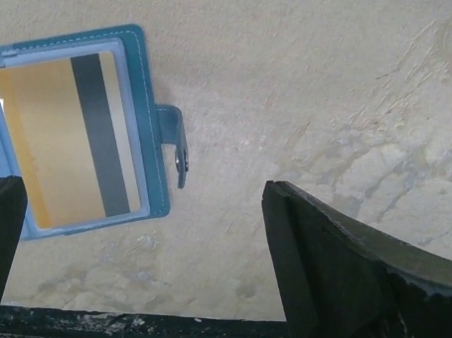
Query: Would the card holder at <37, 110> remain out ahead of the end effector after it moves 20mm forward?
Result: yes
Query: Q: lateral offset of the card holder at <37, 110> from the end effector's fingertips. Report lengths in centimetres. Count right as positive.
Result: -5.1
